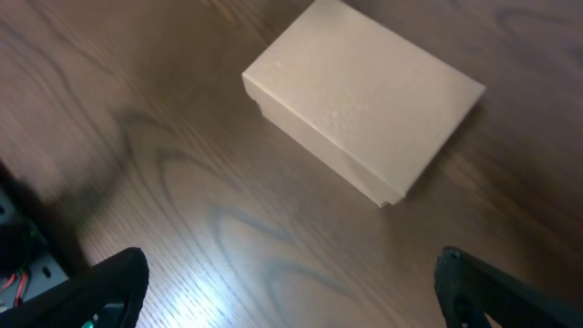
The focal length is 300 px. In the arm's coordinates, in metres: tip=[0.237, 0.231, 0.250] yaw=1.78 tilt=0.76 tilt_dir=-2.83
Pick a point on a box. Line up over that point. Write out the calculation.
Box: at (365, 98)
Going straight down, the gripper lands at: (311, 266)
Offset right in the image ~ 0.058 m
Offset up in the image ~ 0.151 m
Image right, in the arm's axes = (cos(yaw), sin(yaw)) = (cos(1.78), sin(1.78)) = (-0.208, 0.978)
Image up, in the arm's axes = (-sin(yaw), cos(yaw)) = (-0.978, -0.208)
Move = offset right * image right + offset up * image up = 0.058 * (-0.208, 0.978) + 0.151 * (-0.978, -0.208) = (-0.160, 0.025) m
Target = tip + move = (0.237, 0.231) + (-0.160, 0.025) = (0.077, 0.256) m
Length of the move = sqrt((-0.160)**2 + 0.025**2) = 0.162 m
Lined up to begin with (within 0.02 m)? 0.162 >= 0.02, so no
